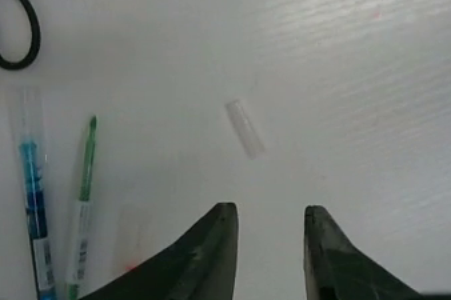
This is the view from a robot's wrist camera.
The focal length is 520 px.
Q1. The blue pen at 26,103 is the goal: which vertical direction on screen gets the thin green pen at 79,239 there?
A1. Up.

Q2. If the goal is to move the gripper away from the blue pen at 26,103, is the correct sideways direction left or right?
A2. Right.

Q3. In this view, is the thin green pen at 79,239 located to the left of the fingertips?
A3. Yes.

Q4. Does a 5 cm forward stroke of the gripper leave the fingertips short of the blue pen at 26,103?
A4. Yes.

